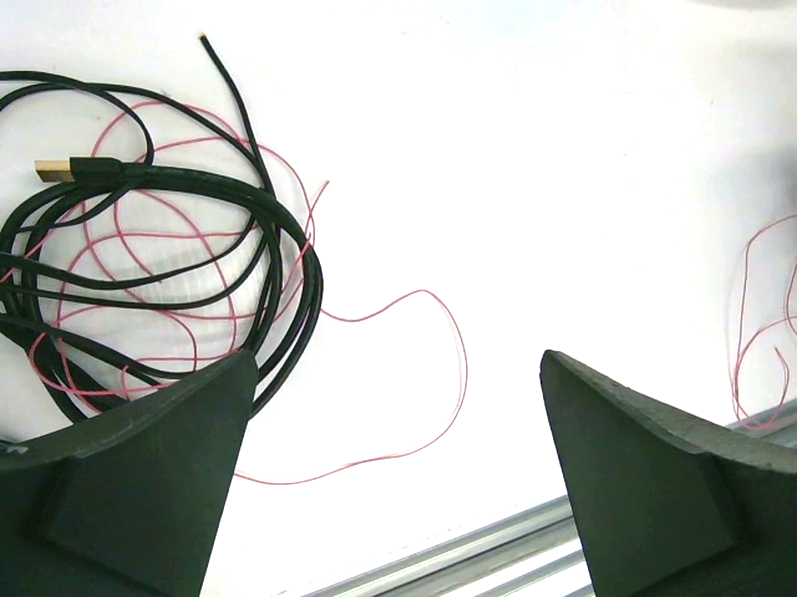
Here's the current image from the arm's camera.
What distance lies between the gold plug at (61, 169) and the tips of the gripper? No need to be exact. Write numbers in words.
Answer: Sixteen centimetres.
